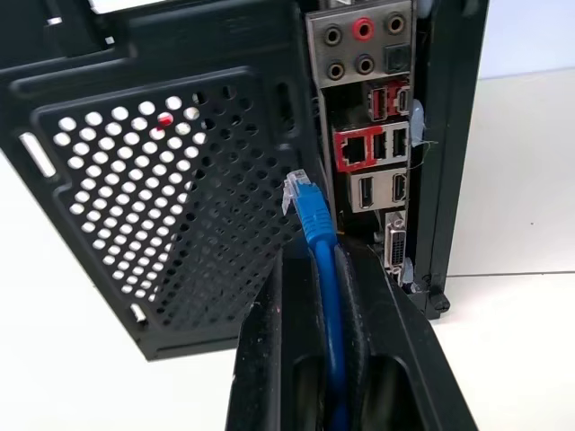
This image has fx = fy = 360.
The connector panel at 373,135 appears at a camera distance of 152 mm.
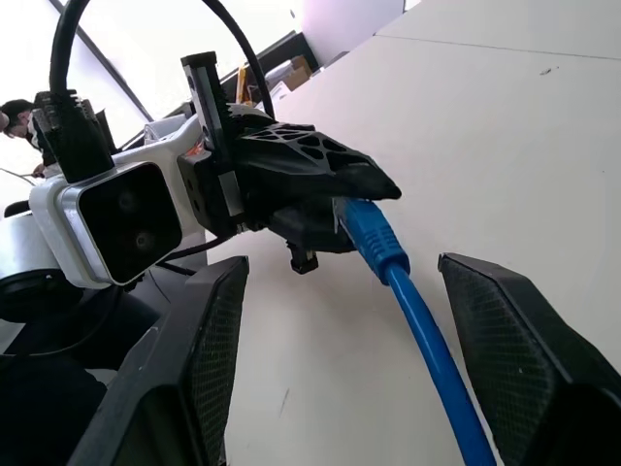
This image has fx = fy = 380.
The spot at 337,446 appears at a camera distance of 191 mm.
